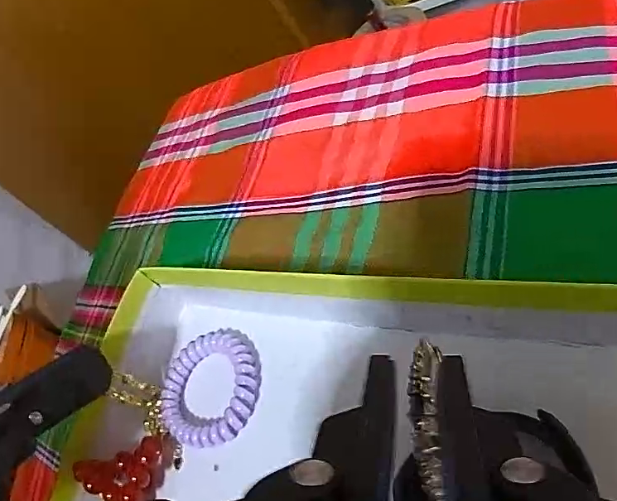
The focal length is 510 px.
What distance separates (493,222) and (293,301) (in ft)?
0.26

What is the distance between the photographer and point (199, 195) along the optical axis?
0.30m

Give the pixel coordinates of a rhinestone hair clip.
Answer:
(428,419)

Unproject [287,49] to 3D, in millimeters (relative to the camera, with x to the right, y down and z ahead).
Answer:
(-37, -278, 673)

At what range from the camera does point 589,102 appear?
0.18 m

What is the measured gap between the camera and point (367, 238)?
0.687 feet

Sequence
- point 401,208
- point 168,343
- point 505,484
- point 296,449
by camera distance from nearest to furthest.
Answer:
1. point 505,484
2. point 296,449
3. point 401,208
4. point 168,343

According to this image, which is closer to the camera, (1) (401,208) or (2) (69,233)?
(1) (401,208)

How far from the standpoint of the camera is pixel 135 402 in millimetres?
219

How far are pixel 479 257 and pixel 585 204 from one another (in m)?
0.04

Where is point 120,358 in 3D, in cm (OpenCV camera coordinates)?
(-9.0, 5.0, 22.7)

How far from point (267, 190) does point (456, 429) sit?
0.20 meters

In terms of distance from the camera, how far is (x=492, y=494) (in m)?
0.07

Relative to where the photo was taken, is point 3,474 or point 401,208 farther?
point 401,208

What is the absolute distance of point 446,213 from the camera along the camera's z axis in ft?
0.63

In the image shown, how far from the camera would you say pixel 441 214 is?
0.19 m

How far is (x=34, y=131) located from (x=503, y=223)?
0.93 meters

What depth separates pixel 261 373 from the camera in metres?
0.20
